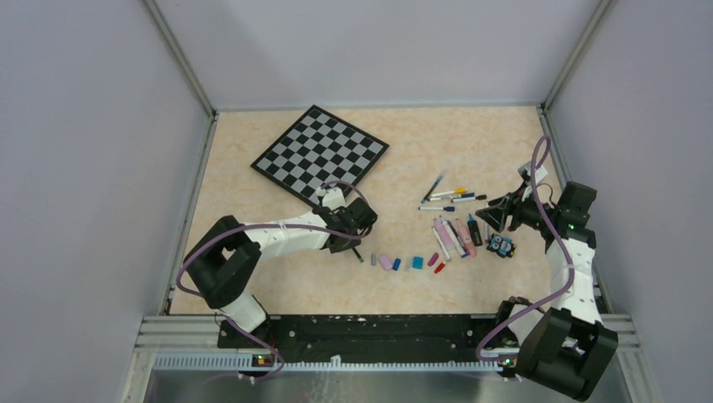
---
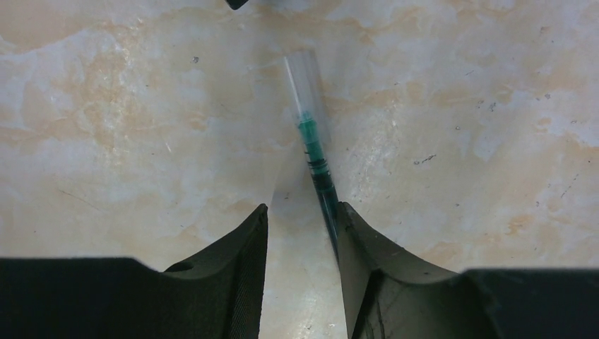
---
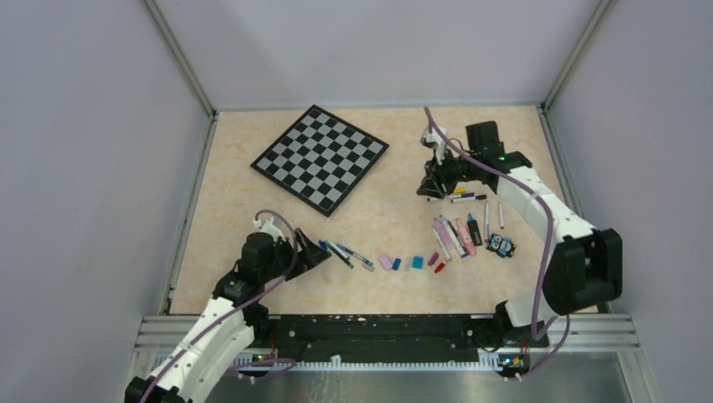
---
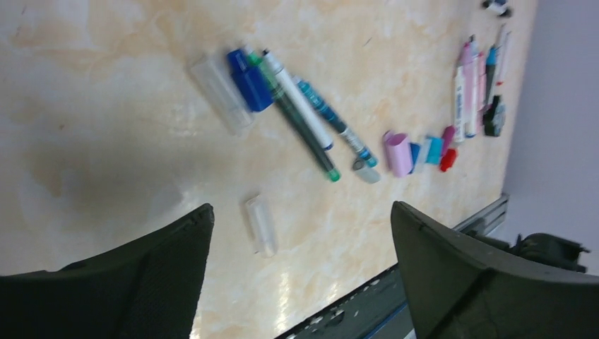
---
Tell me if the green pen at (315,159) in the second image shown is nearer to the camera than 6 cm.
no
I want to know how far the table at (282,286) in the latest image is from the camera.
22.8 cm
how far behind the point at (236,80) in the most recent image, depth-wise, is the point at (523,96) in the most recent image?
53.4 cm
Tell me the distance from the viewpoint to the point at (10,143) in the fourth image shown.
10.9 cm
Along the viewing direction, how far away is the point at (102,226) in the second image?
15.7 cm
